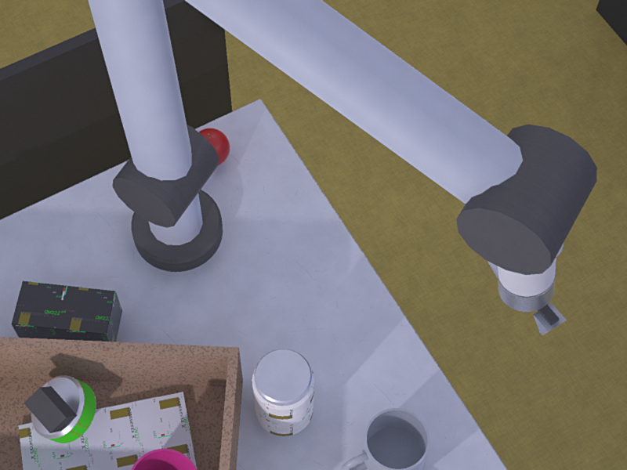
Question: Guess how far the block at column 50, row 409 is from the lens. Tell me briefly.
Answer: That's 1.45 m.

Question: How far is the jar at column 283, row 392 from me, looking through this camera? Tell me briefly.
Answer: It's about 1.45 m away.

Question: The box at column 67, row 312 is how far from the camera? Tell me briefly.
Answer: The camera is 1.57 m from the box at column 67, row 312.

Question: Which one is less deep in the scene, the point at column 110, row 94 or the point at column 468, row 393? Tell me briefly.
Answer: The point at column 110, row 94 is nearer.

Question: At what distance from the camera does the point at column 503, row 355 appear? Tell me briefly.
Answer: About 2.60 m from the camera.

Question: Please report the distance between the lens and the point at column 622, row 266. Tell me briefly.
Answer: Maybe 2.71 m.

